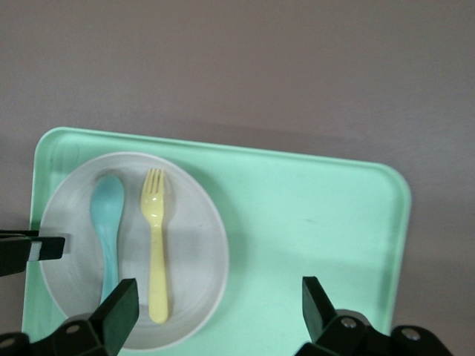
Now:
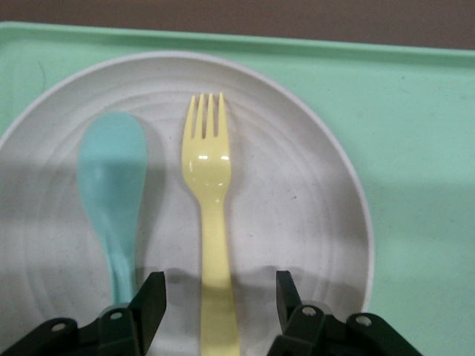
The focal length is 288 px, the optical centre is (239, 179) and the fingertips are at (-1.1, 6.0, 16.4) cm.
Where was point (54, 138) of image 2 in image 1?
[80, 186]
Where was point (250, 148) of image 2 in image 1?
[178, 197]
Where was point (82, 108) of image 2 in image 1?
[95, 172]
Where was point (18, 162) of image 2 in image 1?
[63, 198]
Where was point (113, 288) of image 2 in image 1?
[106, 265]
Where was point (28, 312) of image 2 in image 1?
[64, 274]
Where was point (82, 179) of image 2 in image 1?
[92, 209]
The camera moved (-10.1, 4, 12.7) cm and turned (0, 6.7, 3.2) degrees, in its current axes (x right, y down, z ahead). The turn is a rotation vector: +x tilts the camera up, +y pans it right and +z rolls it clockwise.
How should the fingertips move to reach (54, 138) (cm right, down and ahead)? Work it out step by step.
Match in image 1: (80, 186)
Lens distortion: small
Without the rotation = (80, 186) rotated by (0, -6.7, -3.2) degrees = (34, 197)
Parallax in y = 197 - 138 = 59 px
Pixels from centre = 197 - 179 = 18 px
Depth = (focal length * move down - pixels from centre * move ahead) / parallax = (288 * 4 - 18 * 12.7) / 59 = (1152 - 228.6) / 59 = 923.4 / 59 = 15.7 cm
Right of the camera = (x - centre x) * depth / focal length = (54 - 239) * 15.7 / 288 = -10.1 cm
Down from the camera = (y - centre y) * depth / focal length = (138 - 179) * 15.7 / 288 = -2.2 cm
From the fingertips = (right, down, depth) - fingertips = (-10.1, -2.2, 15.7) - (-1.1, 6.0, 16.4) = (-9.0, -8.2, -0.7) cm
Between the fingers? no
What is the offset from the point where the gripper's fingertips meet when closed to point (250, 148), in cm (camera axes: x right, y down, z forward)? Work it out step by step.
Match in image 1: (178, 197)
Lens distortion: small
Without the rotation = (178, 197) rotated by (0, -6.7, -3.2) degrees = (143, 202)
Parallax in x = 143 - 250 = -107 px
Pixels from centre = 143 - 239 = -96 px
Depth = (focal length * move right - pixels from centre * move ahead) / parallax = (288 * (-10.1) - (-96) * 12.7) / (-107) = (-2908.8 - (-1219.2)) / (-107) = -1689.6 / (-107) = 15.8 cm
Right of the camera = (x - centre x) * depth / focal length = (250 - 239) * 15.8 / 288 = 0.6 cm
Down from the camera = (y - centre y) * depth / focal length = (148 - 179) * 15.8 / 288 = -1.7 cm
From the fingertips = (right, down, depth) - fingertips = (0.6, -1.7, 15.8) - (-1.1, 6.0, 16.4) = (1.7, -7.7, -0.6) cm
Between the fingers? no
